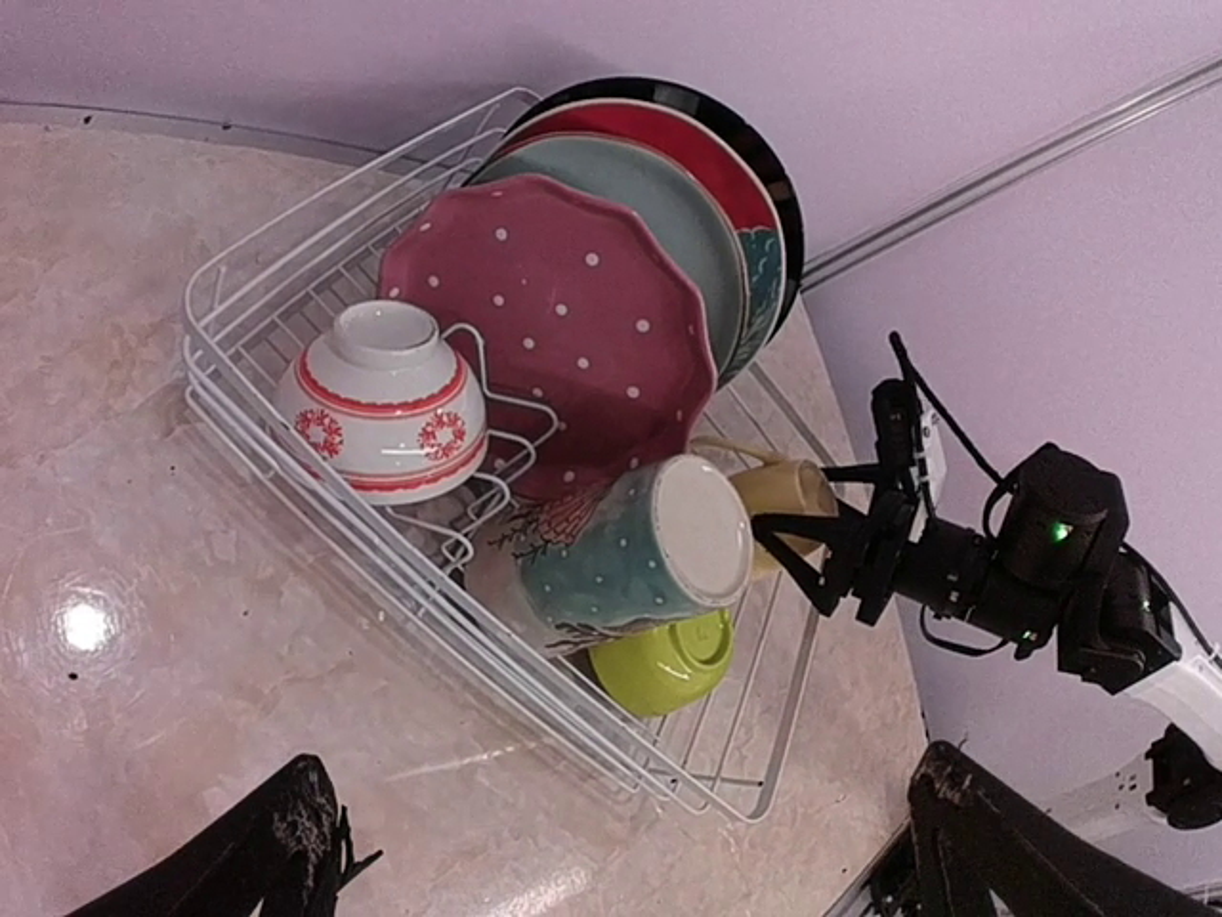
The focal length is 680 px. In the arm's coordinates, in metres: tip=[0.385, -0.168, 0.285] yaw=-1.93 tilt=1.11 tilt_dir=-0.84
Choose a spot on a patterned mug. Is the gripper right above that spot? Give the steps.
Patterned mug: at (634, 554)
Spot straight below the gripper: (241, 755)
Error right in the image: about 0.123 m
Error up in the image: about 0.096 m
Image right, in the arm's axes = (cos(yaw), sin(yaw)) = (cos(-1.93), sin(-1.93)) = (-0.352, -0.936)
Image up, in the arm's axes = (-sin(yaw), cos(yaw)) = (0.936, -0.352)
Move = error right * image right + error up * image up = 0.123 * (-0.352, -0.936) + 0.096 * (0.936, -0.352) = (0.047, -0.149) m
Target = tip + move = (0.385, -0.168) + (0.047, -0.149) = (0.432, -0.317) m
Length of the move = sqrt(0.047^2 + (-0.149)^2) = 0.156 m
Lined up (within 0.02 m)? 0.156 >= 0.02, so no
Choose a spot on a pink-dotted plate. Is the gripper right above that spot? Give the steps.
Pink-dotted plate: at (587, 316)
Spot straight below the gripper: (241, 755)
Error right in the image: about 0.107 m
Error up in the image: about 0.227 m
Image right, in the arm's axes = (cos(yaw), sin(yaw)) = (cos(-1.93), sin(-1.93)) = (-0.352, -0.936)
Image up, in the arm's axes = (-sin(yaw), cos(yaw)) = (0.936, -0.352)
Move = error right * image right + error up * image up = 0.107 * (-0.352, -0.936) + 0.227 * (0.936, -0.352) = (0.175, -0.180) m
Target = tip + move = (0.385, -0.168) + (0.175, -0.180) = (0.560, -0.348) m
Length of the move = sqrt(0.175^2 + (-0.180)^2) = 0.251 m
Lined up (within 0.02 m)? 0.251 >= 0.02, so no
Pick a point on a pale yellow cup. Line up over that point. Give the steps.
Pale yellow cup: at (787, 486)
Spot straight below the gripper: (241, 755)
Error right in the image: about 0.273 m
Error up in the image: about 0.176 m
Image right, in the arm's axes = (cos(yaw), sin(yaw)) = (cos(-1.93), sin(-1.93)) = (-0.352, -0.936)
Image up, in the arm's axes = (-sin(yaw), cos(yaw)) = (0.936, -0.352)
Move = error right * image right + error up * image up = 0.273 * (-0.352, -0.936) + 0.176 * (0.936, -0.352) = (0.069, -0.317) m
Target = tip + move = (0.385, -0.168) + (0.069, -0.317) = (0.454, -0.485) m
Length of the move = sqrt(0.069^2 + (-0.317)^2) = 0.324 m
Lined up before the move (within 0.02 m)? 0.324 >= 0.02, so no
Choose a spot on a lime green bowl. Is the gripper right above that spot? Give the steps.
Lime green bowl: at (659, 669)
Spot straight below the gripper: (241, 755)
Error right in the image: about 0.217 m
Error up in the image: about 0.064 m
Image right, in the arm's axes = (cos(yaw), sin(yaw)) = (cos(-1.93), sin(-1.93)) = (-0.352, -0.936)
Image up, in the arm's axes = (-sin(yaw), cos(yaw)) = (0.936, -0.352)
Move = error right * image right + error up * image up = 0.217 * (-0.352, -0.936) + 0.064 * (0.936, -0.352) = (-0.016, -0.226) m
Target = tip + move = (0.385, -0.168) + (-0.016, -0.226) = (0.369, -0.394) m
Length of the move = sqrt((-0.016)^2 + (-0.226)^2) = 0.227 m
Lined up (within 0.02 m)? 0.227 >= 0.02, so no
